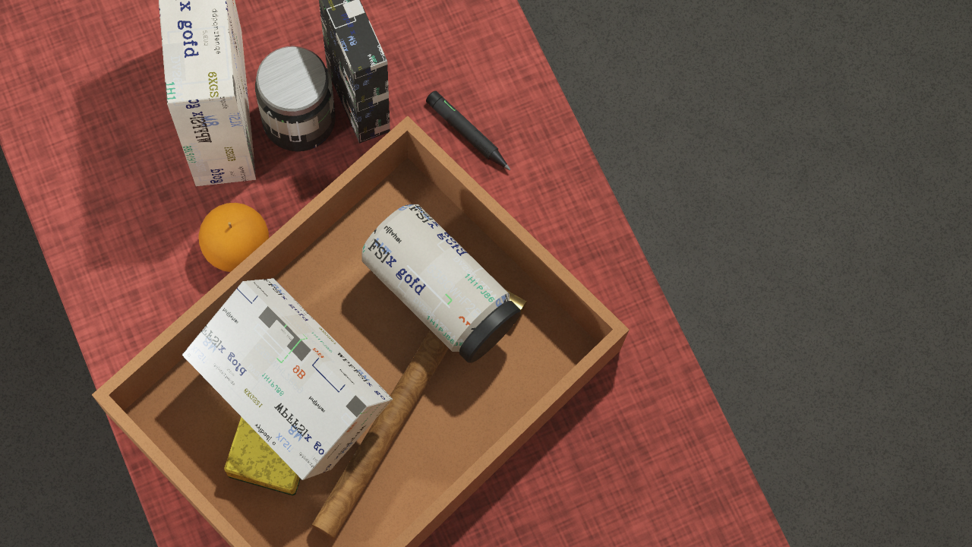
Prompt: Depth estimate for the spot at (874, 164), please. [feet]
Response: I'd estimate 7.8 feet.

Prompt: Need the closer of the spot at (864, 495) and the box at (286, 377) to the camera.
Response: The box at (286, 377) is nearer the lens.

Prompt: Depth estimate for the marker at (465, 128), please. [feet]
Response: It's about 5.6 feet away.

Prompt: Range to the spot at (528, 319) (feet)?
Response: Depth: 5.5 feet.

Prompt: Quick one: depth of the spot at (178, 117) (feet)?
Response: The depth is 5.0 feet.

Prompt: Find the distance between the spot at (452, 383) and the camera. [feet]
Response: 5.4 feet or so.

